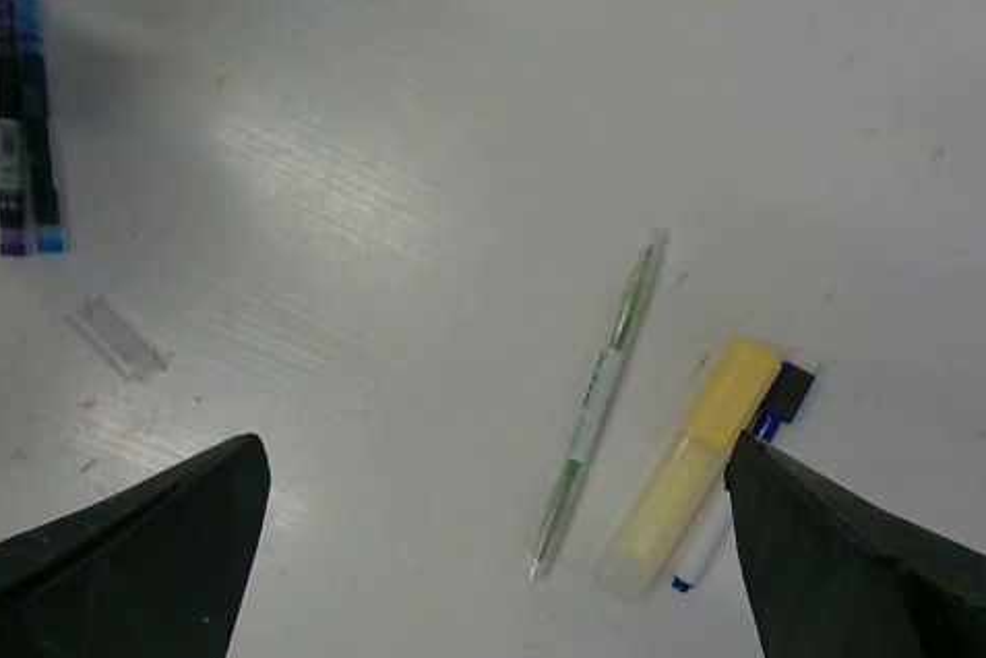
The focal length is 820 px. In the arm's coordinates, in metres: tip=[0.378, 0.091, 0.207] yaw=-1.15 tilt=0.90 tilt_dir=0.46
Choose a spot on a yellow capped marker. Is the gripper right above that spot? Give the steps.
Yellow capped marker: pixel (685, 474)
Where the gripper would land: (534, 412)
Error right in the image ≈ 0.062 m
Error up in the image ≈ -0.023 m
Image right, in the arm's axes = (cos(yaw), sin(yaw)) = (cos(-1.15), sin(-1.15)) = (0.408, -0.913)
Image up, in the arm's axes = (-sin(yaw), cos(yaw)) = (0.913, 0.408)
Move = error right × image right + error up × image up = 0.062 × (0.408, -0.913) + (-0.023) × (0.913, 0.408) = (0.004, -0.066) m
Target = tip + move = (0.378, 0.091) + (0.004, -0.066) = (0.382, 0.025) m
Distance to move = √(0.004² + (-0.066)²) = 0.066 m
Lined up (within 0.02 m)? 0.066 ≥ 0.02, so no
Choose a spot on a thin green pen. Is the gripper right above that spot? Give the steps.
Thin green pen: pixel (594, 402)
Where the gripper would land: (534, 412)
Error right in the image ≈ 0.025 m
Error up in the image ≈ 0.005 m
Image right, in the arm's axes = (cos(yaw), sin(yaw)) = (cos(-1.15), sin(-1.15)) = (0.408, -0.913)
Image up, in the arm's axes = (-sin(yaw), cos(yaw)) = (0.913, 0.408)
Move = error right × image right + error up × image up = 0.025 × (0.408, -0.913) + 0.005 × (0.913, 0.408) = (0.015, -0.021) m
Target = tip + move = (0.378, 0.091) + (0.015, -0.021) = (0.393, 0.070) m
Distance to move = √(0.015² + (-0.021)²) = 0.026 m
Lined up (within 0.02 m)? 0.026 ≥ 0.02, so no
